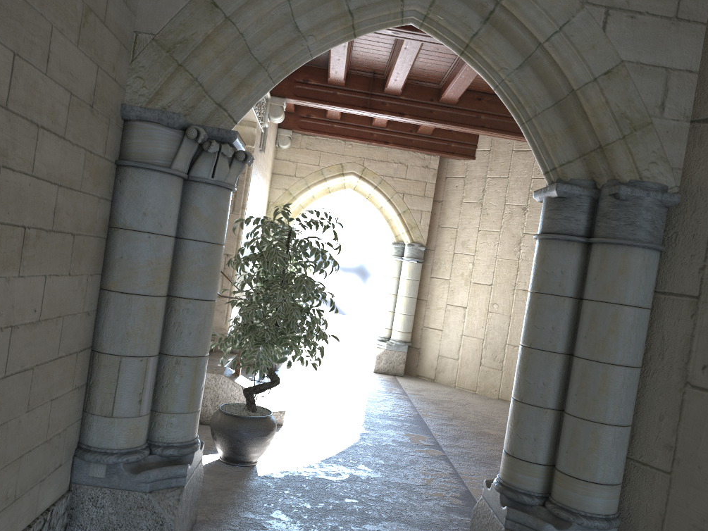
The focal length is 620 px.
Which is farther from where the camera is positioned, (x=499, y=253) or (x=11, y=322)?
(x=499, y=253)

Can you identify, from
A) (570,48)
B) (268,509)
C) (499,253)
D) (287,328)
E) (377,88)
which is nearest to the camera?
(570,48)

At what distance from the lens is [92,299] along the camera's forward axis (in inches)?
89.1

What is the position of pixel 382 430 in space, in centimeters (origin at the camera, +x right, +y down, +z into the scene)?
(24, 137, 512)

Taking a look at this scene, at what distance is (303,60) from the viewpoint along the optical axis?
258 centimetres

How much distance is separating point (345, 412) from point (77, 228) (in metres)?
3.93

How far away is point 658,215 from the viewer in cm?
240

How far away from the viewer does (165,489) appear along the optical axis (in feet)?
7.71

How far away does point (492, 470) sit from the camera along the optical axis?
4.44 m

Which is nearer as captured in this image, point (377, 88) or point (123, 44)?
point (123, 44)

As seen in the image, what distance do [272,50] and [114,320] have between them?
3.99 feet

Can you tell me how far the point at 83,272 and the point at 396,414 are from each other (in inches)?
163

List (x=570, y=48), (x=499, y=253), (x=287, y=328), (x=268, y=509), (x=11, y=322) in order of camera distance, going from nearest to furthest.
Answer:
(x=11, y=322), (x=570, y=48), (x=268, y=509), (x=287, y=328), (x=499, y=253)

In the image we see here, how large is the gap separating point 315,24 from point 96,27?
875 millimetres

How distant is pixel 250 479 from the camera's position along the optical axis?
11.5ft

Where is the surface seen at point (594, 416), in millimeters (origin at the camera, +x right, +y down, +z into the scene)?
(931, 584, 2391)

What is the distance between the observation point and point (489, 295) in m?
7.76

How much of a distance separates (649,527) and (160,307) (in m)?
2.07

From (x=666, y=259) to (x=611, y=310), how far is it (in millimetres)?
337

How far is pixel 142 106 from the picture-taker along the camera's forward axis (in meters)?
2.33

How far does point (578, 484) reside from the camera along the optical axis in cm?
240

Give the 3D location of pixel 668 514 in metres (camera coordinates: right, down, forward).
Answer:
(1.19, 0.95, 2.33)
